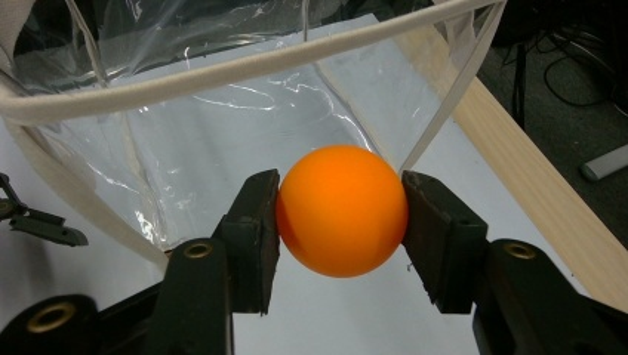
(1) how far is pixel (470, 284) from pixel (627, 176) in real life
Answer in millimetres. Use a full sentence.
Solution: The actual distance between pixel (627, 176) and pixel (470, 284) is close to 1579 millimetres.
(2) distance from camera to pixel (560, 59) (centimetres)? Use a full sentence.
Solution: Pixel (560, 59) appears at a camera distance of 142.4 centimetres.
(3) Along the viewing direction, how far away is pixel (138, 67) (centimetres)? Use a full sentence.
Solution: Pixel (138, 67) has a depth from the camera of 35.0 centimetres.
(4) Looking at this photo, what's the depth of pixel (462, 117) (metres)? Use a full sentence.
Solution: Pixel (462, 117) appears at a camera distance of 0.415 metres.
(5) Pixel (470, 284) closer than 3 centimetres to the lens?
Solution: no
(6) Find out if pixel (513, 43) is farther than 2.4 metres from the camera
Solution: no
